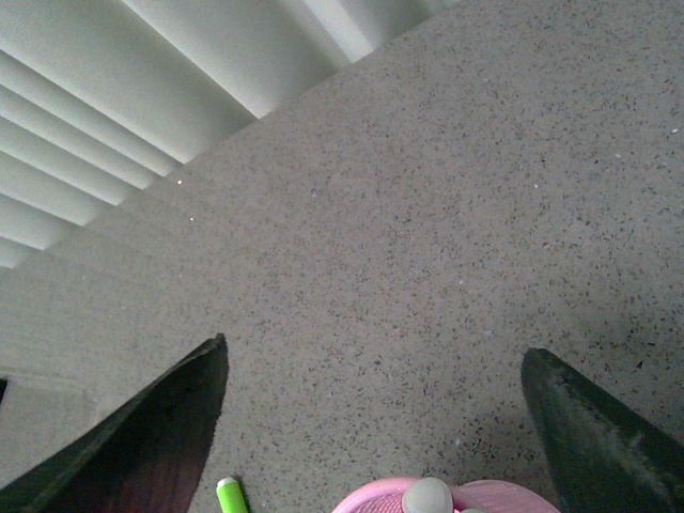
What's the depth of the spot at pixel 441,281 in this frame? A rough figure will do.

27 centimetres

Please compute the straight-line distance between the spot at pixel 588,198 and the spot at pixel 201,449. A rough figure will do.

24 centimetres

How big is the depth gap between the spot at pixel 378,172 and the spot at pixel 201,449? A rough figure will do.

26 centimetres

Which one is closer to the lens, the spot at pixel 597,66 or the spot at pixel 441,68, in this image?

The spot at pixel 597,66

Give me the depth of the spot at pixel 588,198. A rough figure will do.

24 centimetres

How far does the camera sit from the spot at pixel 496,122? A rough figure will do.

29 centimetres

